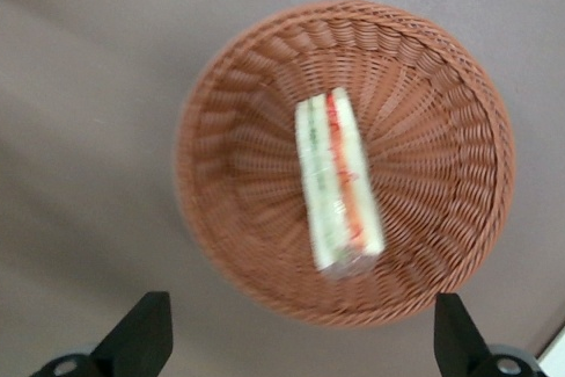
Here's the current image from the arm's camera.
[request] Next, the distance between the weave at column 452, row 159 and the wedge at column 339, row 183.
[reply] 13.3 centimeters
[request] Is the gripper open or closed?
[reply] The gripper is open, with its two black fingers apart.
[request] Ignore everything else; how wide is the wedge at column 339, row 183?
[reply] 5.3 centimeters
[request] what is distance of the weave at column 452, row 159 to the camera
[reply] 42.5 centimeters
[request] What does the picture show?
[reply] A robot gripper's view looking down at a round reddish-brown woven basket with what looks like a wrapped sandwich inside, on a grey surface.
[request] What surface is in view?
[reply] It is a plain, smooth grey surface.
